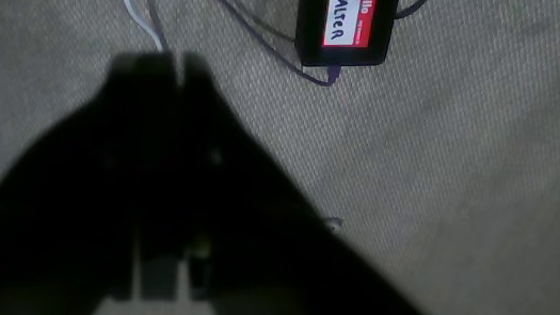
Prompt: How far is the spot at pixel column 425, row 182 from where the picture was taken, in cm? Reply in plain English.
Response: Depth: 54.1 centimetres.

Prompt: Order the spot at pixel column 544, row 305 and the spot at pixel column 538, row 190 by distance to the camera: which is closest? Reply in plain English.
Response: The spot at pixel column 538, row 190 is closer to the camera.

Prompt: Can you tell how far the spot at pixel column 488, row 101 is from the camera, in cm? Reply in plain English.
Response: That's 49.6 centimetres.

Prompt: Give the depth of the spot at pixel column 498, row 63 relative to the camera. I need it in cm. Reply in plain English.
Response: I'd say 47.6 centimetres.

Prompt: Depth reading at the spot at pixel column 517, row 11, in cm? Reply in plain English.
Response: It's 45.0 centimetres away.

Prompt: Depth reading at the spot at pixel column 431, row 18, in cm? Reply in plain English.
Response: 44.5 centimetres.

